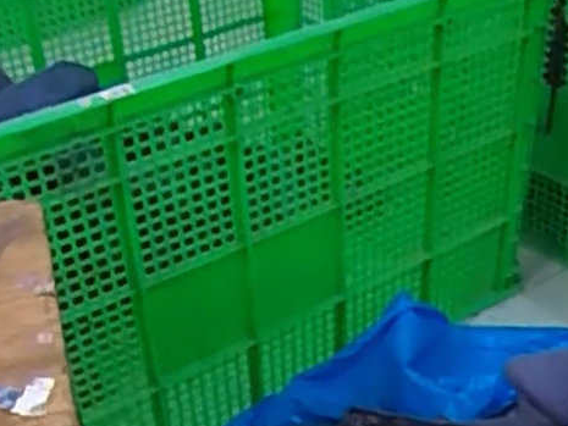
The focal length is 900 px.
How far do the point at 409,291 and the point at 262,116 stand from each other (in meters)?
0.448

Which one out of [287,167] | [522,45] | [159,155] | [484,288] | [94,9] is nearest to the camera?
[159,155]

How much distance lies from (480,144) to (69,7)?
729mm

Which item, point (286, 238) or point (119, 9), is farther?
point (119, 9)

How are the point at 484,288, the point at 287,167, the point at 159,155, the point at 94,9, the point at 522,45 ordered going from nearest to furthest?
1. the point at 159,155
2. the point at 287,167
3. the point at 522,45
4. the point at 484,288
5. the point at 94,9

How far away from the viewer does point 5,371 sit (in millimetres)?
567

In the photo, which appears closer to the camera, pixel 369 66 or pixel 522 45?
pixel 369 66

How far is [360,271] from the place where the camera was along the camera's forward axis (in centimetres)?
127.5

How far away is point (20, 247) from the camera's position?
2.268 ft

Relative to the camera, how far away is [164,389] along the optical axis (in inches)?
43.65

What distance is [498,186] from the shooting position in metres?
1.341

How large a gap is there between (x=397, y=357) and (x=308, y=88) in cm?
38.3

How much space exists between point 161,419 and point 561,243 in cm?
78.1

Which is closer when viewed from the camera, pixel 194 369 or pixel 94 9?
pixel 194 369

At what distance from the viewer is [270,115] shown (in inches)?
40.39

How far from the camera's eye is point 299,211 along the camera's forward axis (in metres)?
1.115

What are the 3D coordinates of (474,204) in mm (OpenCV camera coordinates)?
(280, -12, 1333)

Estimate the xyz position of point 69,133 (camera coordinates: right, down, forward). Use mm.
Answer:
(-209, -77, 881)

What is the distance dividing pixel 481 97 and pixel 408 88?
137 mm

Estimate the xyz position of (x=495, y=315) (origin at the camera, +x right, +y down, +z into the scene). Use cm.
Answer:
(32.9, 16.0, 140.1)

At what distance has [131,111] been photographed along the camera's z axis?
91.0 centimetres

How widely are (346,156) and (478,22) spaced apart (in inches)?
9.00

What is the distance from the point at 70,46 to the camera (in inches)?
59.82
